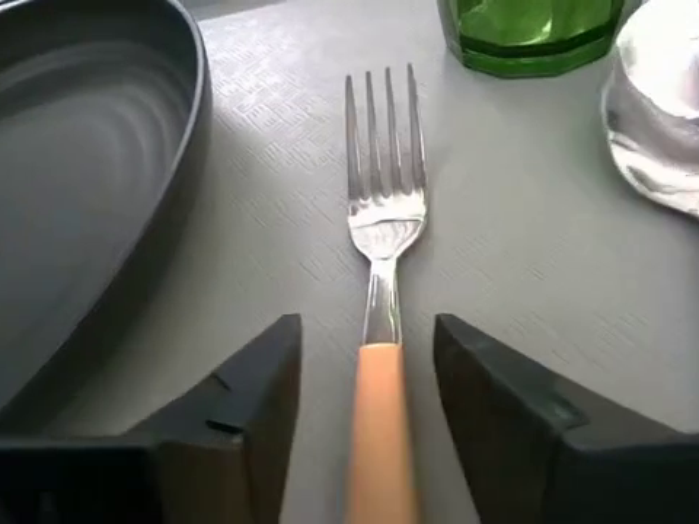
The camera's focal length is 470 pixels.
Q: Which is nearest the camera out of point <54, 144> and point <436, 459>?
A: Point <436, 459>.
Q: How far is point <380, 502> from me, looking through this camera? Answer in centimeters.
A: 9.1 cm.
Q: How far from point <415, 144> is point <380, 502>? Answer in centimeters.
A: 10.5 cm.
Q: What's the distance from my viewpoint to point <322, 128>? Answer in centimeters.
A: 17.4 cm.
